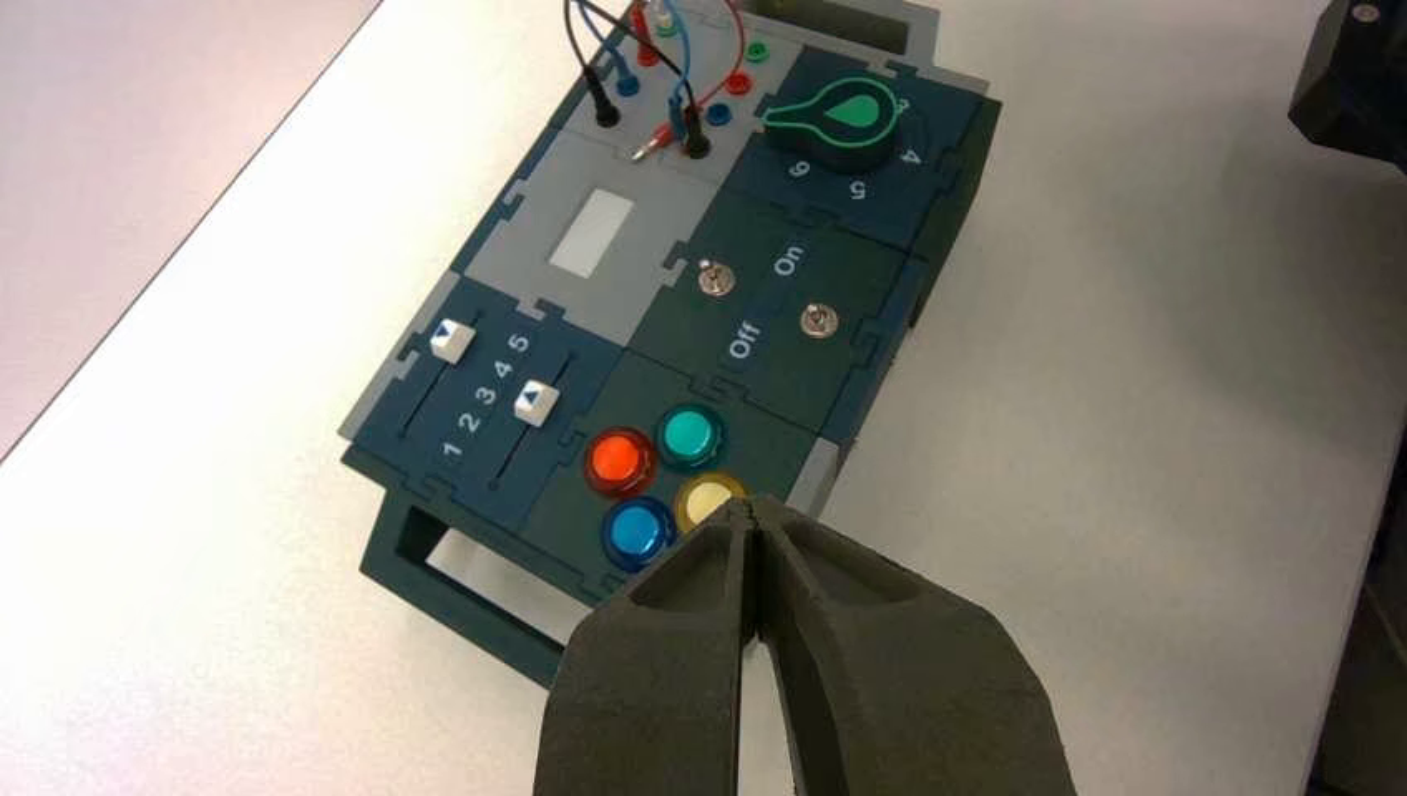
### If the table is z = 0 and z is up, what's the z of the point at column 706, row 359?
0.088 m

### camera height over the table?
0.393 m

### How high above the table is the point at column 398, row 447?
0.088 m

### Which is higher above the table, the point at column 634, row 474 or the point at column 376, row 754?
the point at column 634, row 474

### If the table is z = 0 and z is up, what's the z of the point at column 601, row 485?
0.094 m

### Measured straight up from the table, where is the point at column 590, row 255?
0.087 m

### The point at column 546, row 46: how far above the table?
0.000 m

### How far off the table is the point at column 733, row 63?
0.087 m

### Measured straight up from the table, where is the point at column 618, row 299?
0.087 m

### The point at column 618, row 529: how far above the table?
0.094 m

